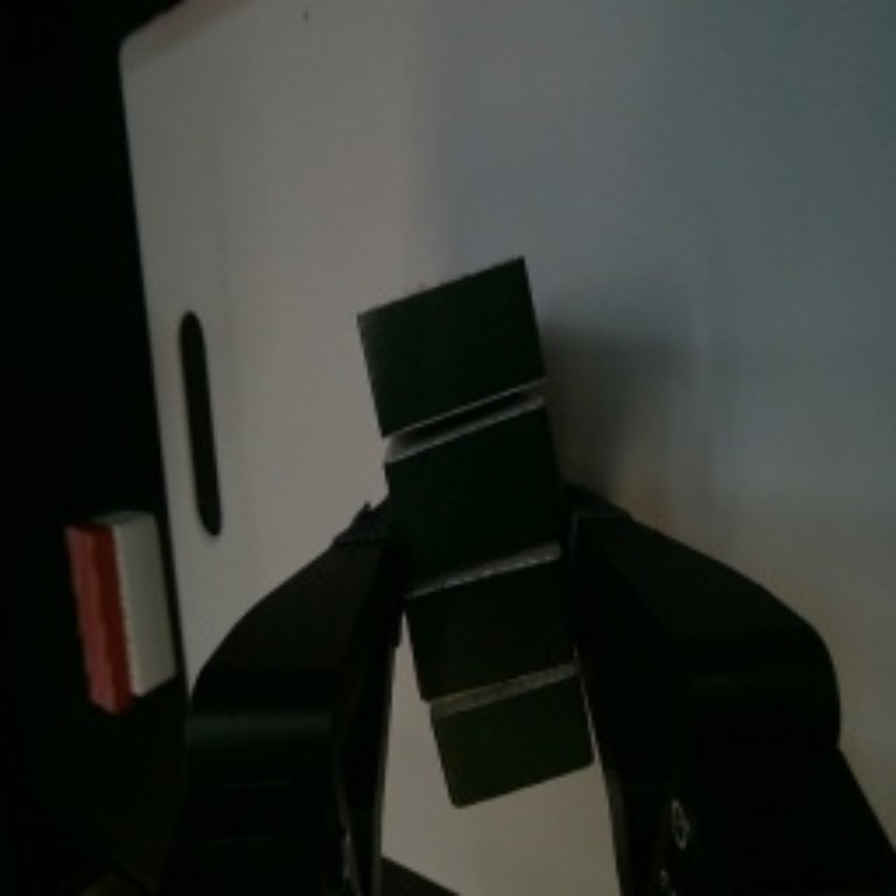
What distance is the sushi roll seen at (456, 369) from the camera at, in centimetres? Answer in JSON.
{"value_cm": 11.3}

